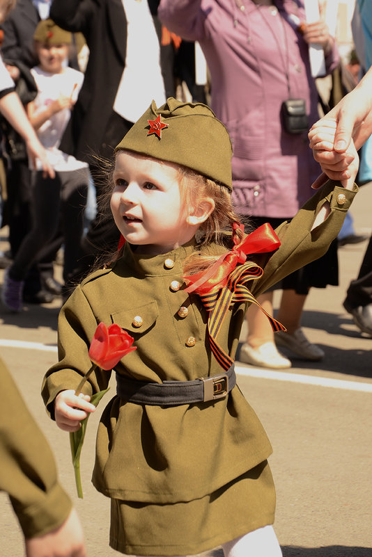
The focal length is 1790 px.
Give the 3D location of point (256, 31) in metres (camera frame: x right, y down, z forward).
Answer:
(0.36, -1.26, 9.11)

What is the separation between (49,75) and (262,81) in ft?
13.6

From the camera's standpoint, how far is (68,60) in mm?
13960

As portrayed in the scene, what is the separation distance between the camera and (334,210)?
494 cm

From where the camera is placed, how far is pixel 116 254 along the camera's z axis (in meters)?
5.20

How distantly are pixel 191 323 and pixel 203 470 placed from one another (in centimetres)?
42

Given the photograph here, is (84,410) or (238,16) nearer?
(84,410)

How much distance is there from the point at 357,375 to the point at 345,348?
3.78 ft

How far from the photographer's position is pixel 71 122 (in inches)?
438

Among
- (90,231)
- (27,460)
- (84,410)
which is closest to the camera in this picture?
(27,460)

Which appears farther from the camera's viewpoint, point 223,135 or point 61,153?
point 61,153

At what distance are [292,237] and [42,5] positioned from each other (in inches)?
488

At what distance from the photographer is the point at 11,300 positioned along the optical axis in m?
12.6

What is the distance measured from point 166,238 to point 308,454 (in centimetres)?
266

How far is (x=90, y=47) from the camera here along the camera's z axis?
1086cm

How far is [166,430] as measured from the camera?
15.1 feet

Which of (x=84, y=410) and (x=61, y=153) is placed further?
(x=61, y=153)

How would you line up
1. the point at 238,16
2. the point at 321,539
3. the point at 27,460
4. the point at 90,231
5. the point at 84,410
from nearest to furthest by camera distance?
the point at 27,460, the point at 84,410, the point at 321,539, the point at 238,16, the point at 90,231

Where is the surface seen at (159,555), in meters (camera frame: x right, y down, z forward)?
(-0.07, 0.71, 4.57)

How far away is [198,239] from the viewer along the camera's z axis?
5.17 metres

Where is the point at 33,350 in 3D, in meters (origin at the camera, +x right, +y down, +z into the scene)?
(-0.91, 0.43, 10.66)

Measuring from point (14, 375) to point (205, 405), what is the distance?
5.00m

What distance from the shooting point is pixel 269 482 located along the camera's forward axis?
16.0ft
